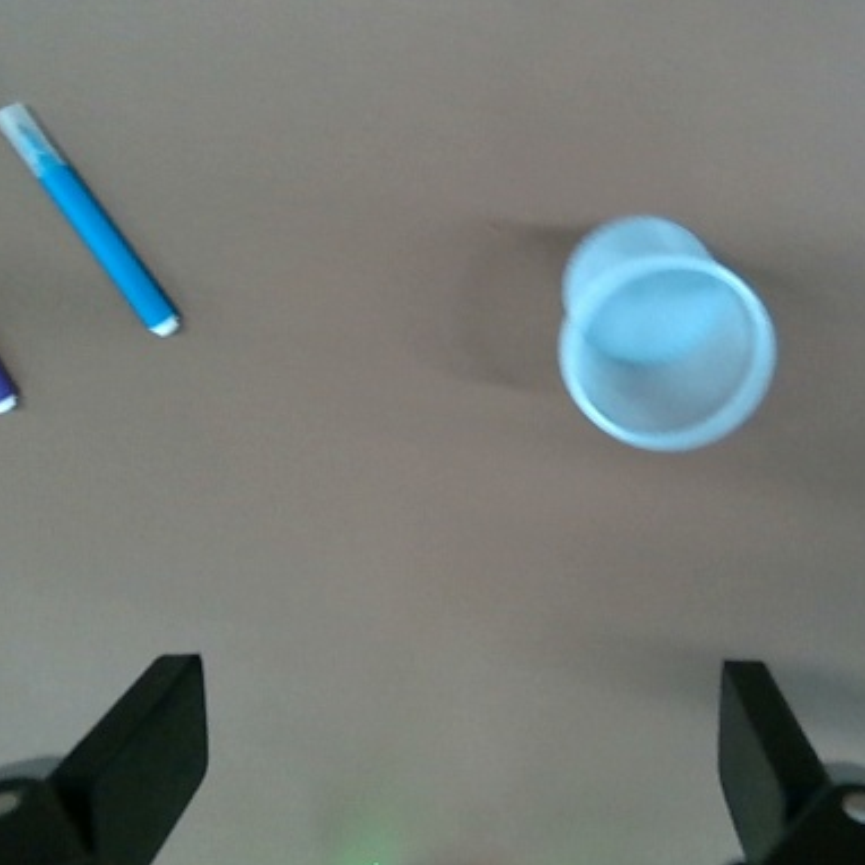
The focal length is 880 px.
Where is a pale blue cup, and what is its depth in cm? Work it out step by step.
Location: (669, 343)
Edges: (573, 256), (740, 423)
Size in pixels = √((740 - 573)² + (423 - 256)²) = 236 px
Physical size ≈ 11.6 cm
Depth = focal length × physical size / size in pixels = 880 × 11.6 / 236 = 43.3 cm
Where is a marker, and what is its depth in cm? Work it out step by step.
Location: (14, 121)
Edges: (4, 106), (172, 331)
Size in pixels = √((172 - 4)² + (331 - 106)²) = 281 px
Physical size ≈ 13.6 cm
Depth = focal length × physical size / size in pixels = 880 × 13.6 / 281 = 42.6 cm
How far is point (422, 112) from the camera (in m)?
0.437
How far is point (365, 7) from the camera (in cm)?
41.9
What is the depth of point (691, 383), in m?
0.443
